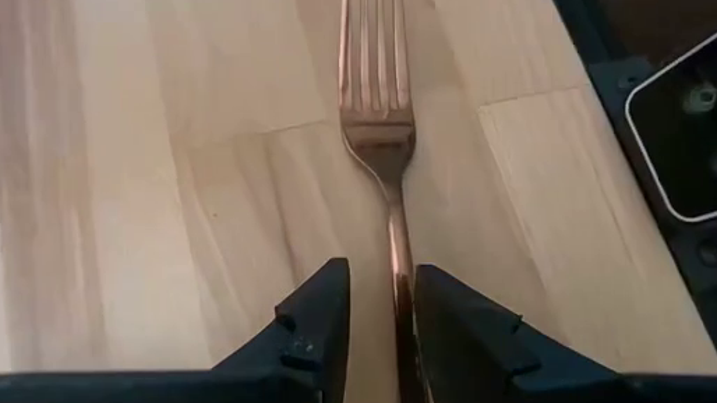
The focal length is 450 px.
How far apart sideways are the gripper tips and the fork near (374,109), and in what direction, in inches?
Left 0.1 in.
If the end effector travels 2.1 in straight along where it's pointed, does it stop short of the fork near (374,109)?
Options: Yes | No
No
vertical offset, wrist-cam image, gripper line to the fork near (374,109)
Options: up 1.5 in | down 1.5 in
up 1.5 in
